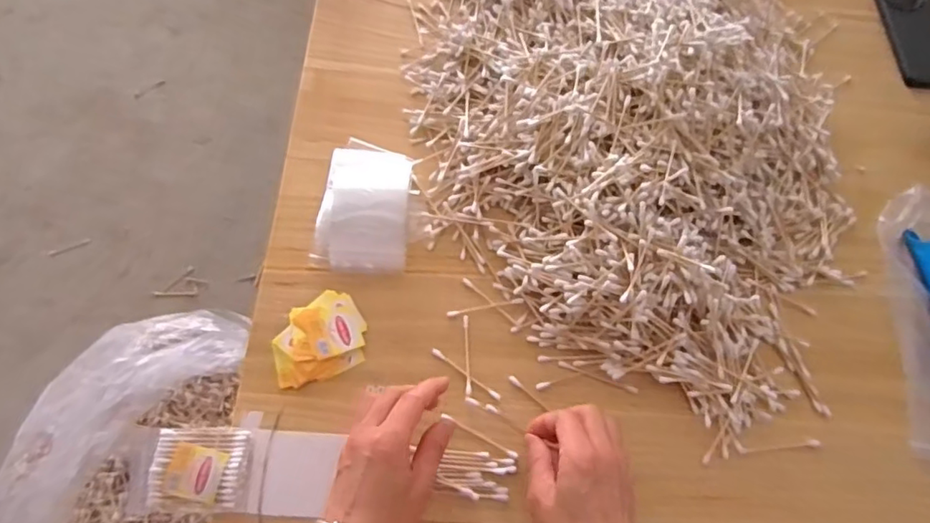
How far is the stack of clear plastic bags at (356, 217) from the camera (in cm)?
50.7
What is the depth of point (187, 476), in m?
0.424
